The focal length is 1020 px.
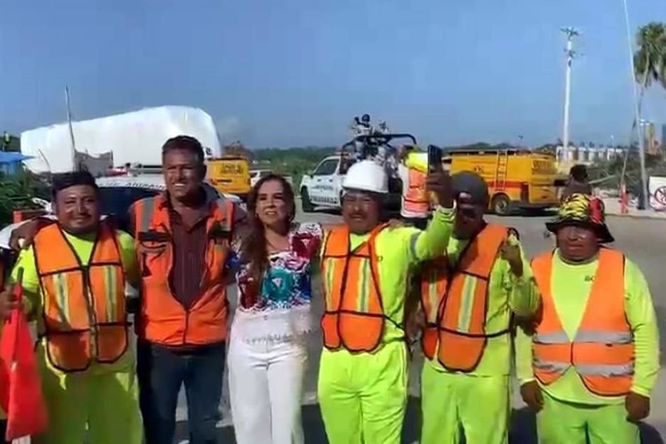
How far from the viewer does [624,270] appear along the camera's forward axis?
4672 millimetres

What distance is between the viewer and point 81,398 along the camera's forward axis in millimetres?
4706

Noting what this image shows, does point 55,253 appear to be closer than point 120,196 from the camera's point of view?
Yes

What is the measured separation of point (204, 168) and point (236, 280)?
0.59m

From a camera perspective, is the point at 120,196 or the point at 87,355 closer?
the point at 87,355

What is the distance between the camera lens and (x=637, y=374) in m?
4.65

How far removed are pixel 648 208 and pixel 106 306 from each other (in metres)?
32.9

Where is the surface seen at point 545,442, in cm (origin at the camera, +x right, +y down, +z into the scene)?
(101, 104, 484)

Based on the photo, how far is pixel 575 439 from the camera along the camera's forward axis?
15.6 feet

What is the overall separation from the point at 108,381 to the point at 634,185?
128 ft

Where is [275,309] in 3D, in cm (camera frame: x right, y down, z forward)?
(-27, 41, 477)

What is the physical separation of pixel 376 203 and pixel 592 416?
1.40 meters

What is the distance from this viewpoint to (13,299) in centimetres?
442

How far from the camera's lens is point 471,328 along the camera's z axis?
4783mm

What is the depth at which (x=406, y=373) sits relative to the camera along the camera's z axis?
4.80m

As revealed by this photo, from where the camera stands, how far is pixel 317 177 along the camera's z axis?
1192 inches

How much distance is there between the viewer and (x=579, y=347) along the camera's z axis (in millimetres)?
4702

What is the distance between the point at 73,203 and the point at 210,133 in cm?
2660

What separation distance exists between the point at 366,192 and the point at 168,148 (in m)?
1.02

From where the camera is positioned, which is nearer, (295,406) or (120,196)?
(295,406)

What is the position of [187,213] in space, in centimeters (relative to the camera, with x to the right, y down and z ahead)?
(-71, -4, 501)
